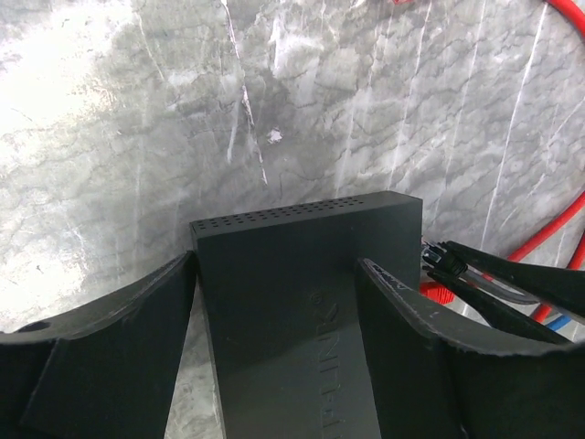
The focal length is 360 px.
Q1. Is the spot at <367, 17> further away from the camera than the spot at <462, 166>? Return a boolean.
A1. false

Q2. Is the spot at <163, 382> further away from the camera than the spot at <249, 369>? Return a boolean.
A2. false

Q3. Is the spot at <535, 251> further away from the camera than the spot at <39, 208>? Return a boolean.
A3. true

